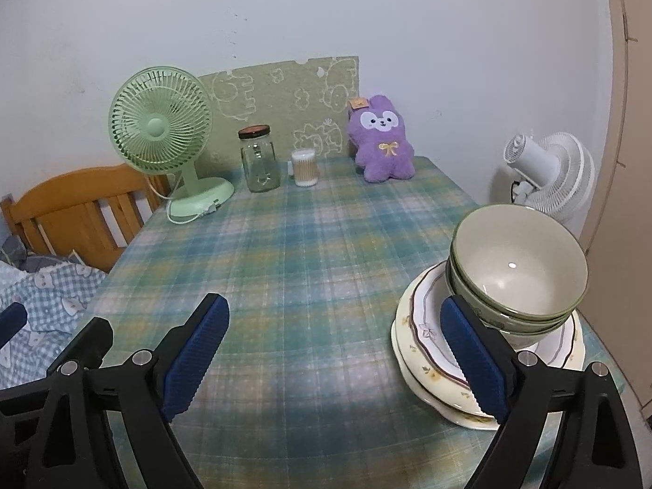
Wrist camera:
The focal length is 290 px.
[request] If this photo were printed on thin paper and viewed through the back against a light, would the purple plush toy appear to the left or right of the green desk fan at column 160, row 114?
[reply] left
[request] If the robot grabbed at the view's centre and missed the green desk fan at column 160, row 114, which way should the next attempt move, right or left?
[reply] left
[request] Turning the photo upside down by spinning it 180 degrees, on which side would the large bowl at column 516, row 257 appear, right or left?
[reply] left
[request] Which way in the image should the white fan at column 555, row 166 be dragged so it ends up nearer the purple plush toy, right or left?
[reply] left
